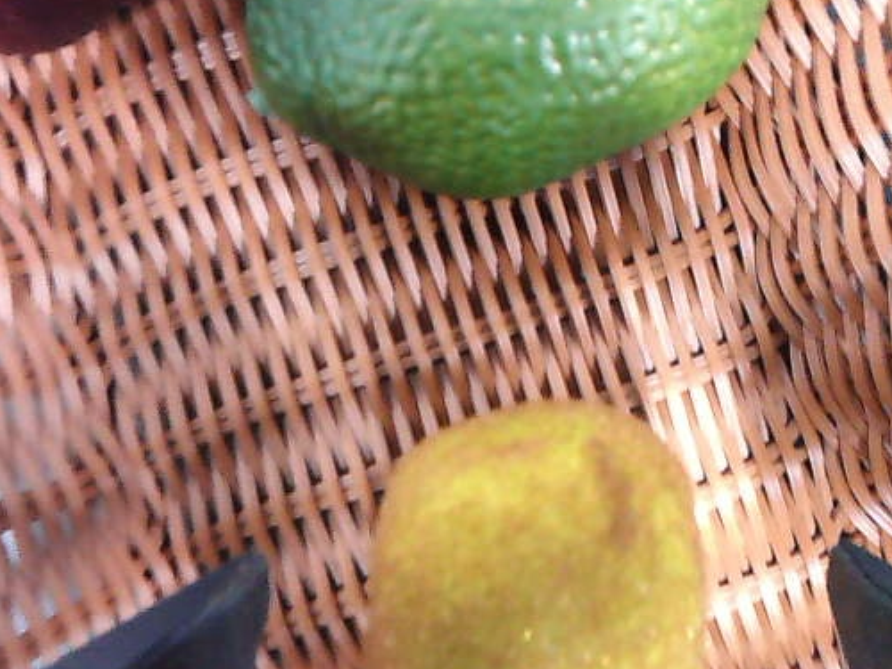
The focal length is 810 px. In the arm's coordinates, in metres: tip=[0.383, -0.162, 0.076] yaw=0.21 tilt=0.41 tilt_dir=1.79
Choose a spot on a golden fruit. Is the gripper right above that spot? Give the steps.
Golden fruit: pixel (534, 603)
Where the gripper would land: (558, 568)
Error right in the image ≈ -0.004 m
Error up in the image ≈ -0.002 m
Image right, in the arm's axes = (cos(yaw), sin(yaw)) = (cos(0.21), sin(0.21)) = (0.978, 0.208)
Image up, in the arm's axes = (-sin(yaw), cos(yaw)) = (-0.208, 0.978)
Move = error right × image right + error up × image up = -0.004 × (0.978, 0.208) + (-0.002) × (-0.208, 0.978) = (-0.003, -0.003) m
Target = tip + move = (0.383, -0.162) + (-0.003, -0.003) = (0.380, -0.165) m
Length of the move = √((-0.003)² + (-0.003)²) = 0.004 m
Lined up (within 0.02 m)? 0.004 < 0.02, so yes
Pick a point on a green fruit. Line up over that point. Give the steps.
Green fruit: pixel (502, 52)
Where the gripper would land: (558, 568)
Error right in the image ≈ -0.008 m
Error up in the image ≈ 0.073 m
Image right, in the arm's axes = (cos(yaw), sin(yaw)) = (cos(0.21), sin(0.21)) = (0.978, 0.208)
Image up, in the arm's axes = (-sin(yaw), cos(yaw)) = (-0.208, 0.978)
Move = error right × image right + error up × image up = -0.008 × (0.978, 0.208) + 0.073 × (-0.208, 0.978) = (-0.023, 0.070) m
Target = tip + move = (0.383, -0.162) + (-0.023, 0.070) = (0.360, -0.092) m
Length of the move = √((-0.023)² + 0.070²) = 0.074 m
Lined up before the move (within 0.02 m)? 0.074 ≥ 0.02, so no
